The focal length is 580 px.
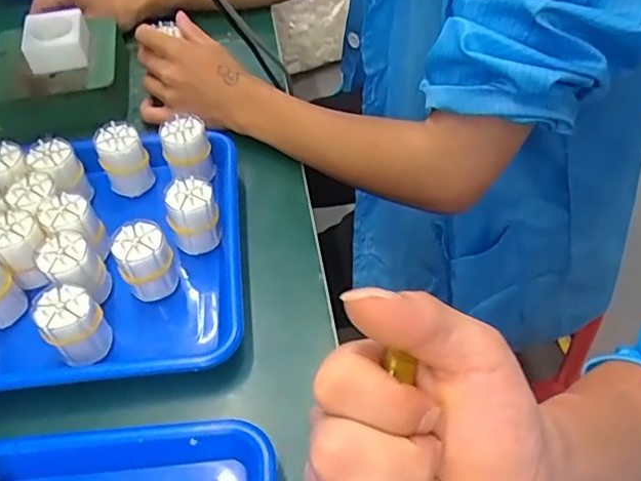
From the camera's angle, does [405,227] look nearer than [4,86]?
No

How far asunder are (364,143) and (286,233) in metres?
0.106

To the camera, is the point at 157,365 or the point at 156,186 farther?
the point at 156,186

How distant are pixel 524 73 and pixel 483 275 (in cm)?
32.5

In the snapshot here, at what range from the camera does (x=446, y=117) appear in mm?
464

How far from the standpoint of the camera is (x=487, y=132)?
0.450 metres

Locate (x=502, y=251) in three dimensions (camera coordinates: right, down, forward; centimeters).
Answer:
(21.1, 1.3, 67.0)

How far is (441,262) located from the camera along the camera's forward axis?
704 millimetres

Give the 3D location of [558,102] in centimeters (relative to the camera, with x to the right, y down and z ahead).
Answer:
(17.5, -10.1, 42.7)

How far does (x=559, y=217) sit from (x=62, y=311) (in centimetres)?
51.9

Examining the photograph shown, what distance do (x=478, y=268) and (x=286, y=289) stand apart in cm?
28.0

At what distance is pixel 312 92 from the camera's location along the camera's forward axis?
1.939m

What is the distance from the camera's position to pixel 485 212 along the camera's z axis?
0.636 meters

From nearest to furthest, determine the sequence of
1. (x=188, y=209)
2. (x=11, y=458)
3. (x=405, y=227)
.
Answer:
(x=11, y=458)
(x=188, y=209)
(x=405, y=227)

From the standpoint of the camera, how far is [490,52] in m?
0.409

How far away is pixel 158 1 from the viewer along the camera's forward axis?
0.681 meters

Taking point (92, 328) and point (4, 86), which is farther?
point (4, 86)

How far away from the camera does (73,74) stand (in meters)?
0.587

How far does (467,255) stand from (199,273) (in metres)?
0.316

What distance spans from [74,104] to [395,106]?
33.0cm

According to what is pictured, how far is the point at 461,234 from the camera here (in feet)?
2.136

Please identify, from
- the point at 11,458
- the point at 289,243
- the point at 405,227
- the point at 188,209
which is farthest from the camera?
the point at 405,227

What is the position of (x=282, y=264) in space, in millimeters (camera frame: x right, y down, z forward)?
(-33, 21, 502)
